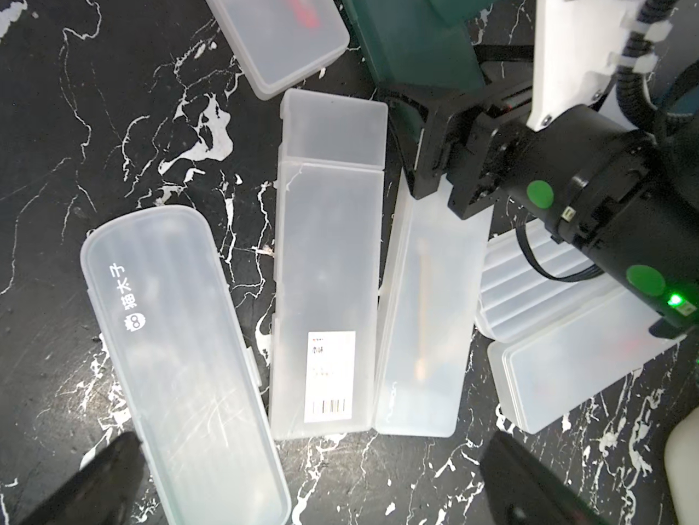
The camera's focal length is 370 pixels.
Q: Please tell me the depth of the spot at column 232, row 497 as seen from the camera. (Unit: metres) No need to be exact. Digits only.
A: 0.24
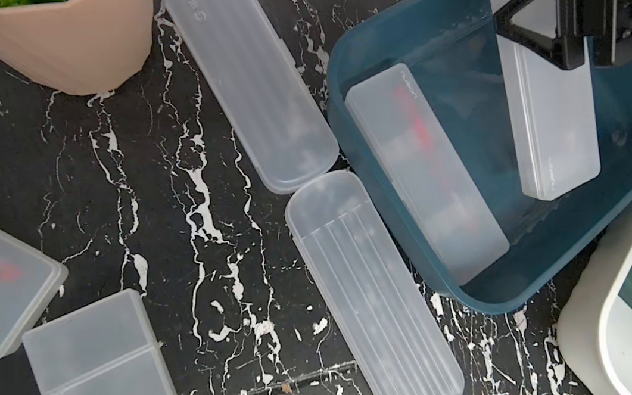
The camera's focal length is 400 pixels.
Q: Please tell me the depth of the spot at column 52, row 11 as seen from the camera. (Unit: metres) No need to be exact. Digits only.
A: 0.23
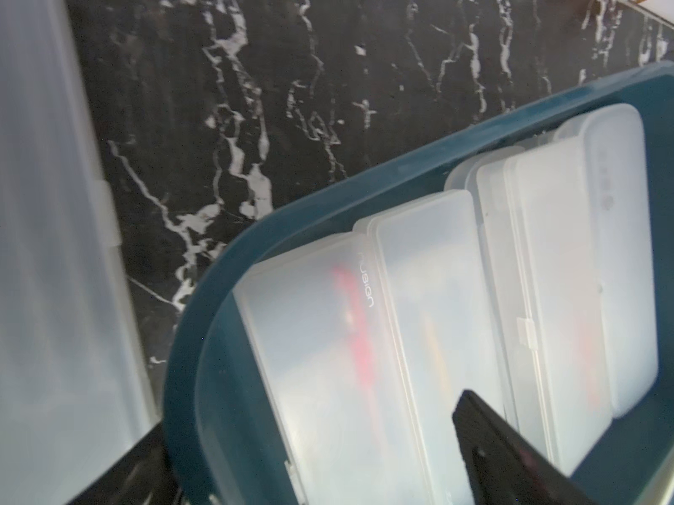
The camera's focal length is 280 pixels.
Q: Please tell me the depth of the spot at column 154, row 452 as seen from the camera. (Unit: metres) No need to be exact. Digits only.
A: 0.07
